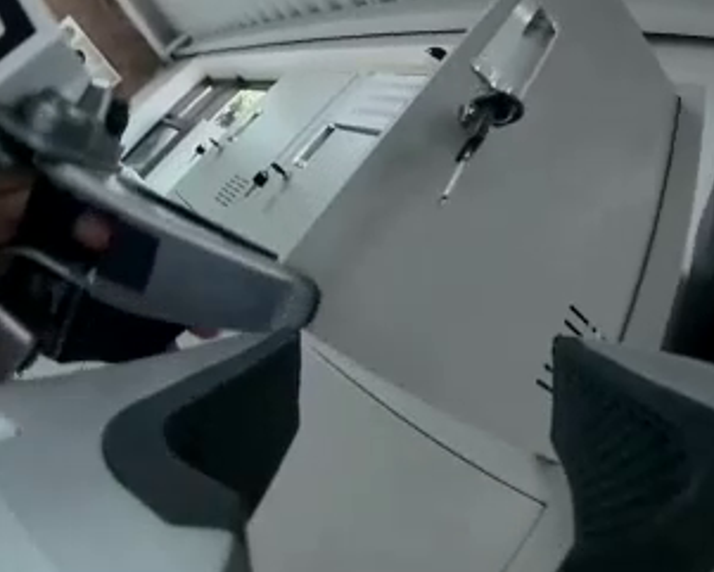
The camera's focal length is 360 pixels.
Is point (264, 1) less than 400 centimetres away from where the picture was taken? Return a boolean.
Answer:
true
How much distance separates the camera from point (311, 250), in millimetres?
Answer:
150
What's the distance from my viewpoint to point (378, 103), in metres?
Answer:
0.551
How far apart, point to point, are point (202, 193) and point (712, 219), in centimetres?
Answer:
88.2
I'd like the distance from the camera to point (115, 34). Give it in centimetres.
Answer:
335.9
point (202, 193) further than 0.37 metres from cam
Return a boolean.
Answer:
true
